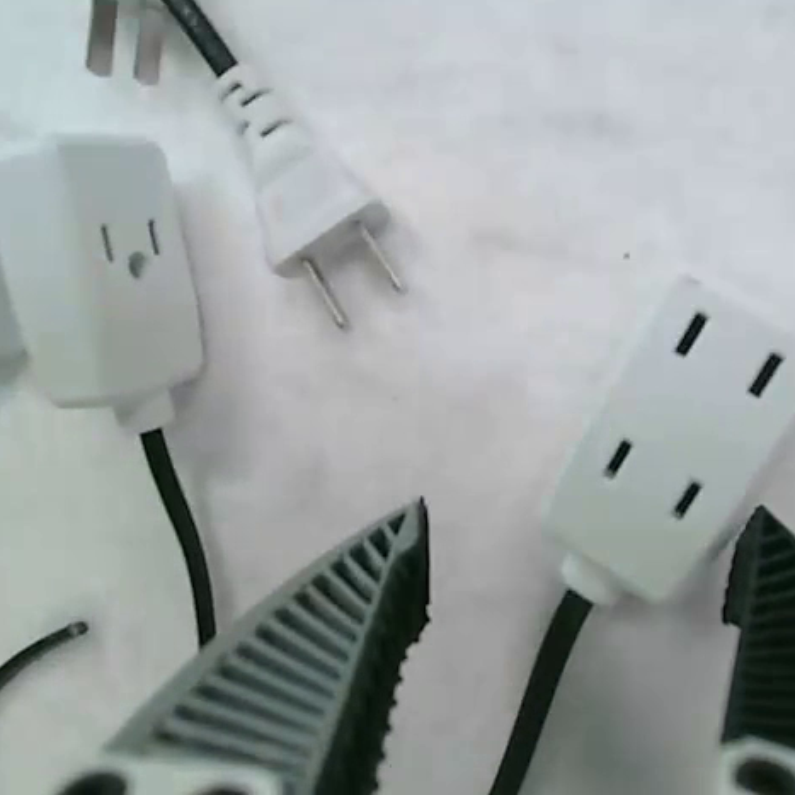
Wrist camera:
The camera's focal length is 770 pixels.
How wide must the gripper open to fit around the white plug at column 717, row 382 in m? Roughly is fine. Just the number.
0.03
Measure the white plug at column 717, row 382 for me, longest side. Answer in m. Roughly is fine. Just the number.
0.06
